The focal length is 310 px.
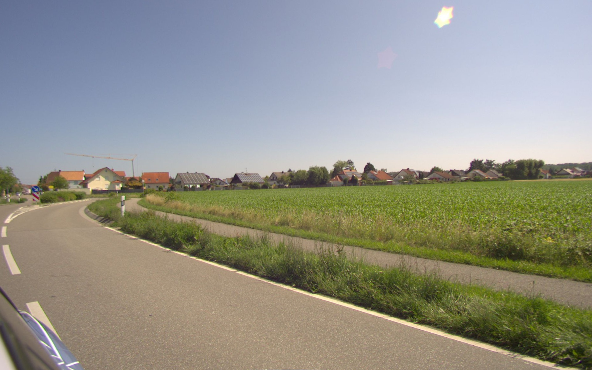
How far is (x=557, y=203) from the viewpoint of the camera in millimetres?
21611

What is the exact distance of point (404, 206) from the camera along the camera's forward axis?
2138 centimetres

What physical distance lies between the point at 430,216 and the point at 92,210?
64.9 ft

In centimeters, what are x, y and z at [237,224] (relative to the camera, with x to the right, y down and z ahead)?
(-228, 169, 1301)

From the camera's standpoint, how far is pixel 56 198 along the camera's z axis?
110 feet

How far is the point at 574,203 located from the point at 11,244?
29699 mm

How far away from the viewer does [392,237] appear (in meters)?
9.14

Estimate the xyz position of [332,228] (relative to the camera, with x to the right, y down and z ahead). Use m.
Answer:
(1.44, 1.52, 10.75)

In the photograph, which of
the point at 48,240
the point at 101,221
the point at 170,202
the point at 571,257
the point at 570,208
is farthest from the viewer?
the point at 170,202

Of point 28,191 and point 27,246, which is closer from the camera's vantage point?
point 27,246

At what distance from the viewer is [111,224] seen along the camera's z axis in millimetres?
12703

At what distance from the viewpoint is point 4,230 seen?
443 inches

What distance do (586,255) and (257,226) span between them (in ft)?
30.9

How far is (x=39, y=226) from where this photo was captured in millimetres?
12469

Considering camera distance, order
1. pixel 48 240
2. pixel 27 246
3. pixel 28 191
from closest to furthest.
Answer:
pixel 27 246 < pixel 48 240 < pixel 28 191

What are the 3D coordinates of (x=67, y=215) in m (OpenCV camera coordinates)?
(-12.78, 1.75, 17.58)

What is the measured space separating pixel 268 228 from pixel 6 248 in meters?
7.36

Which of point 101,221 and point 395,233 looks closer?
point 395,233

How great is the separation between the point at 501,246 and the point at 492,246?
0.17m

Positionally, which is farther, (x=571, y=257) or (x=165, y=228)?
(x=165, y=228)

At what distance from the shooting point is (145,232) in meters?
9.72

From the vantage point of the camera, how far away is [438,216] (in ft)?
55.3

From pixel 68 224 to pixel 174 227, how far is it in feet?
25.7
